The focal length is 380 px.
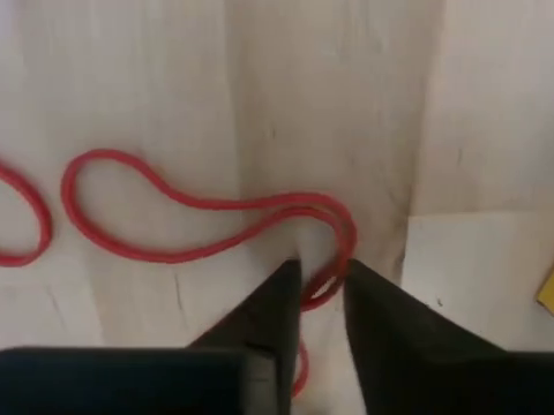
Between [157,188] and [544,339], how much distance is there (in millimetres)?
127

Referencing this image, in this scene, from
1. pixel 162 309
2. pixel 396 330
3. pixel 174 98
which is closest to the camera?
pixel 396 330

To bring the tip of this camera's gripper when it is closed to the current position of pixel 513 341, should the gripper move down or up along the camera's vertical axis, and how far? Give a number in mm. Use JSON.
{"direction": "down", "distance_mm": 24}

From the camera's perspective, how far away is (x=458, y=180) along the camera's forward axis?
3.69 inches

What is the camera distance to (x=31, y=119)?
0.088m

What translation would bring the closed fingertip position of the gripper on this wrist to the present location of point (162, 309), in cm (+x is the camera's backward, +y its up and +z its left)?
(-0.1, -1.0, 4.8)

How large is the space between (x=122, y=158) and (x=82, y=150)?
1.0 cm

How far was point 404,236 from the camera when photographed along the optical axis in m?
0.100

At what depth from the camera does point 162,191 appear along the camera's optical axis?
9.3 centimetres

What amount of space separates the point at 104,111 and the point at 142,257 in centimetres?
3.8

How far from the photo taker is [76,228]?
9.9 cm

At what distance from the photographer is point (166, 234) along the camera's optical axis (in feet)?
0.327

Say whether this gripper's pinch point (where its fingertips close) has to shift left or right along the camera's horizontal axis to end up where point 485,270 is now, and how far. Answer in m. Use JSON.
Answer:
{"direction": "right", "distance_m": 0.045}

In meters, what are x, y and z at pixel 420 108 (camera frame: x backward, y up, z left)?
(-0.087, 0.023, -0.034)

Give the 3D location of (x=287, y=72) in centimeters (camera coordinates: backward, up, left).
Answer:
(-8.4, 3.0, -0.3)

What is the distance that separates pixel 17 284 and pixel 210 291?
0.175 feet

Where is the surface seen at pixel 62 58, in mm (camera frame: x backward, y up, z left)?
(-83, 32, 46)

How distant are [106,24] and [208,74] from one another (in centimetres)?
2.3

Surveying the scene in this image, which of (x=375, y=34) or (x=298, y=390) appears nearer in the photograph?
(x=375, y=34)

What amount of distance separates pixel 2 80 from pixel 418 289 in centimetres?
11.7

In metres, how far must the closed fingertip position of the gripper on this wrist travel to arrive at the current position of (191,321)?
0.043

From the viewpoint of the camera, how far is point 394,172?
9.3 cm

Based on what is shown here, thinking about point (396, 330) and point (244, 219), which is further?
point (244, 219)

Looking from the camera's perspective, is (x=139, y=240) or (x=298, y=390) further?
(x=298, y=390)

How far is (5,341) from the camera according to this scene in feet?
0.375

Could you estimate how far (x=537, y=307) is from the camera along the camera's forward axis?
0.361ft

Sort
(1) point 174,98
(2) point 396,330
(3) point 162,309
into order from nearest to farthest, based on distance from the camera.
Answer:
(2) point 396,330
(1) point 174,98
(3) point 162,309
